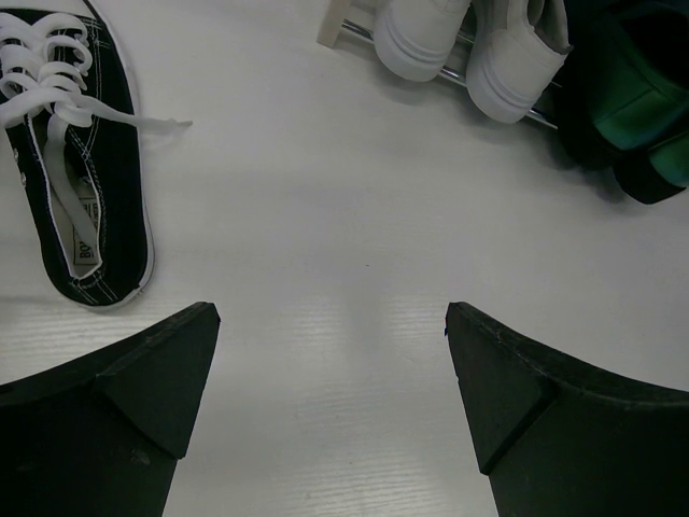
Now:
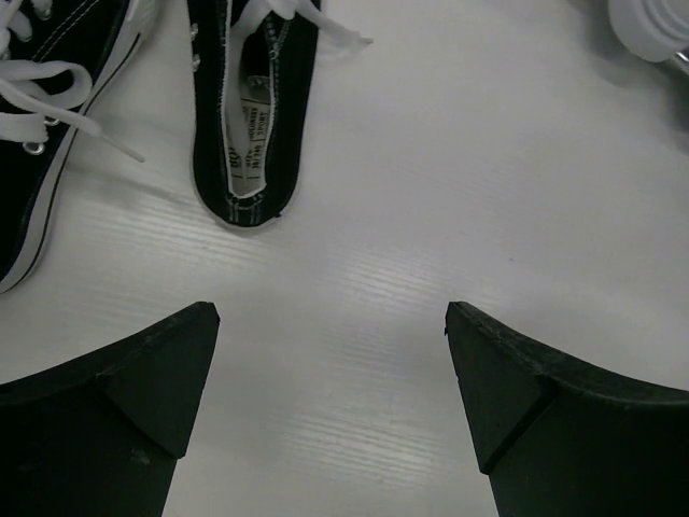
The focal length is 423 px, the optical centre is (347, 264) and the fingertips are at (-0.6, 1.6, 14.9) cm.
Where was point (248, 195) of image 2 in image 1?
[88, 274]
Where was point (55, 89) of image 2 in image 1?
out of view
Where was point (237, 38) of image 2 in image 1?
[54, 151]
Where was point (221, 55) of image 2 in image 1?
[39, 168]
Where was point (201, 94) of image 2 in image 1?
[34, 205]
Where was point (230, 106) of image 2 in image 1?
[70, 207]
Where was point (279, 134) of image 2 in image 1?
[109, 219]
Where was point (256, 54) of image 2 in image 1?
[77, 159]
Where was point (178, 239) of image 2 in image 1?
[52, 336]
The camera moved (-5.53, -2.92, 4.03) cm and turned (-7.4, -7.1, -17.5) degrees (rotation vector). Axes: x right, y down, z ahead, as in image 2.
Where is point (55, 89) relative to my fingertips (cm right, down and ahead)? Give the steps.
In image 1: out of view, so can't triangulate
Depth by eye: about 20.1 cm
Right of the camera: about -14.1 cm
Down from the camera: about -8.4 cm
From the fingertips = (right, down, depth) - fingertips = (-14.1, -8.4, 20.1) - (-0.6, 1.6, 14.9) = (-13.5, -10.0, 5.2) cm
Would the fingertips close on that exact spot? no
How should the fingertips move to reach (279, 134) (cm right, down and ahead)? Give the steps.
In image 1: (109, 219)
Lens distortion: small
Without the rotation = (109, 219) rotated by (7.4, 7.1, 17.5) degrees = (198, 107)
Shift in x = 198 - 279 = -81 px
Pixels from centre = 198 - 347 = -149 px
Depth = (focal length * move right - pixels from centre * move ahead) / shift = (423 * (-5.53) - (-149) * 4.03) / (-81) = (-2339.19 - (-600.47)) / (-81) = -1738.72 / (-81) = 21.5 cm
Right of the camera = (x - centre x) * depth / focal length = (279 - 347) * 21.5 / 423 = -3.5 cm
Down from the camera = (y - centre y) * depth / focal length = (134 - 264) * 21.5 / 423 = -6.6 cm
From the fingertips = (right, down, depth) - fingertips = (-3.5, -6.6, 21.5) - (-0.6, 1.6, 14.9) = (-2.9, -8.2, 6.6) cm
Would the fingertips close on that exact spot? no
